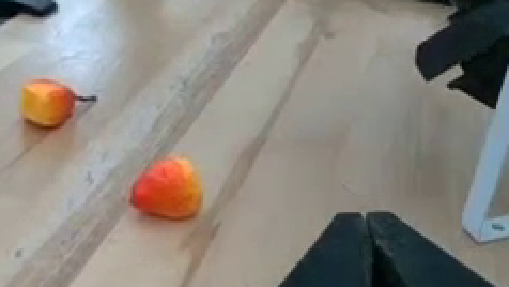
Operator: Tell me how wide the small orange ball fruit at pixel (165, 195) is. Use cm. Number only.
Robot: 3.4
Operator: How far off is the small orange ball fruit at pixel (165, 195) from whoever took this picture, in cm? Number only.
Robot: 34.1
